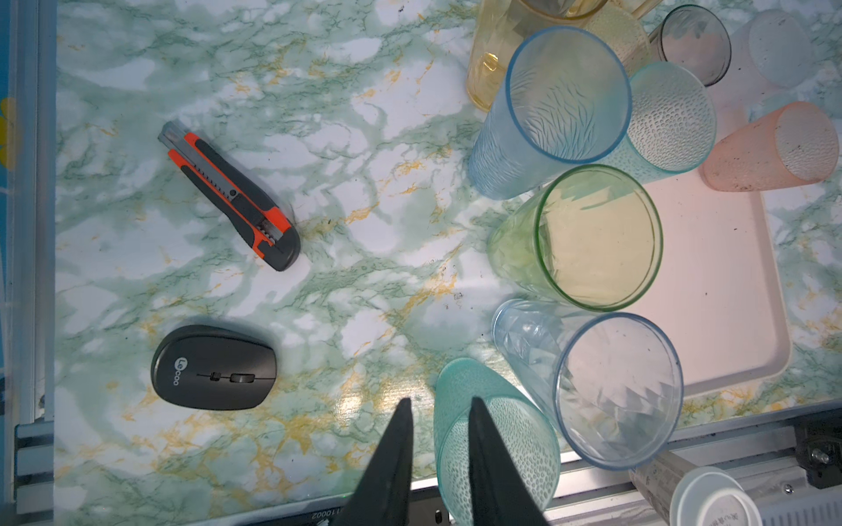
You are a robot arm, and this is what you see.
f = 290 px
Q: What is the true length of the box cutter, not its size in pixels? No need to be exact.
A: 0.17 m
Q: What's the distance to the black mouse from the camera position? No need to be exact.
A: 0.24 m
